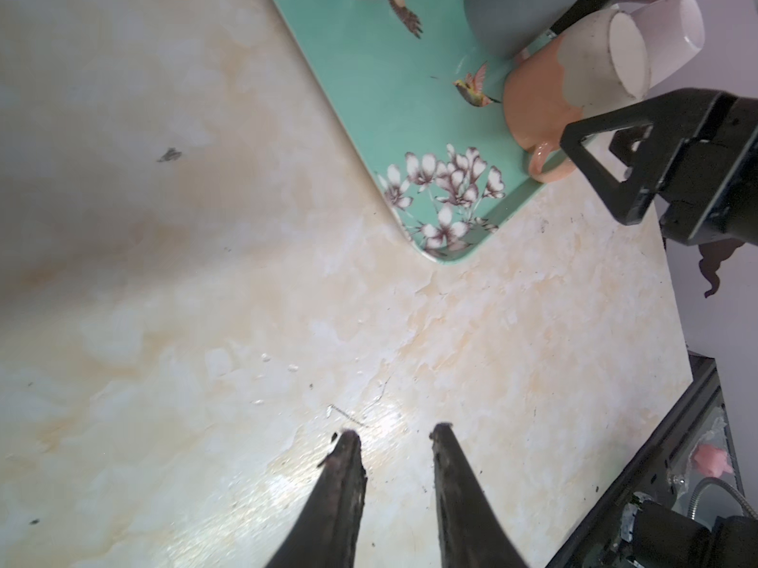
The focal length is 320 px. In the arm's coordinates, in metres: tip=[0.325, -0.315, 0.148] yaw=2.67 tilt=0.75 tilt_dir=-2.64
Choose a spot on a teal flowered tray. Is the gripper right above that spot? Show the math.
Teal flowered tray: pixel (390, 48)
Going straight down, the gripper lands at: (294, 375)
Error right in the image ≈ 0.064 m
Error up in the image ≈ 0.239 m
Image right, in the arm's axes = (cos(yaw), sin(yaw)) = (cos(2.67), sin(2.67)) = (-0.891, 0.454)
Image up, in the arm's axes = (-sin(yaw), cos(yaw)) = (-0.454, -0.891)
Move = error right × image right + error up × image up = 0.064 × (-0.891, 0.454) + 0.239 × (-0.454, -0.891) = (-0.166, -0.184) m
Goal = tip + move = (0.325, -0.315) + (-0.166, -0.184) = (0.159, -0.499) m
Length of the move = √((-0.166)² + (-0.184)²) = 0.248 m
Lined up (within 0.02 m)? 0.248 ≥ 0.02, so no
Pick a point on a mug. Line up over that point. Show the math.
Mug: pixel (585, 75)
Going straight down, the gripper lands at: (294, 375)
Error right in the image ≈ 0.198 m
Error up in the image ≈ 0.212 m
Image right, in the arm's axes = (cos(yaw), sin(yaw)) = (cos(2.67), sin(2.67)) = (-0.891, 0.454)
Image up, in the arm's axes = (-sin(yaw), cos(yaw)) = (-0.454, -0.891)
Move = error right × image right + error up × image up = 0.198 × (-0.891, 0.454) + 0.212 × (-0.454, -0.891) = (-0.273, -0.099) m
Goal = tip + move = (0.325, -0.315) + (-0.273, -0.099) = (0.052, -0.414) m
Length of the move = √((-0.273)² + (-0.099)²) = 0.290 m
Lined up to begin with (within 0.02 m)? 0.290 ≥ 0.02, so no
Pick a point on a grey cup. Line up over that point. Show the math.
Grey cup: pixel (508, 18)
Going straight down, the gripper lands at: (294, 375)
Error right in the image ≈ 0.164 m
Error up in the image ≈ 0.279 m
Image right, in the arm's axes = (cos(yaw), sin(yaw)) = (cos(2.67), sin(2.67)) = (-0.891, 0.454)
Image up, in the arm's axes = (-sin(yaw), cos(yaw)) = (-0.454, -0.891)
Move = error right × image right + error up × image up = 0.164 × (-0.891, 0.454) + 0.279 × (-0.454, -0.891) = (-0.273, -0.174) m
Goal = tip + move = (0.325, -0.315) + (-0.273, -0.174) = (0.052, -0.489) m
Length of the move = √((-0.273)² + (-0.174)²) = 0.324 m
Lined up to begin with (within 0.02 m)? 0.324 ≥ 0.02, so no
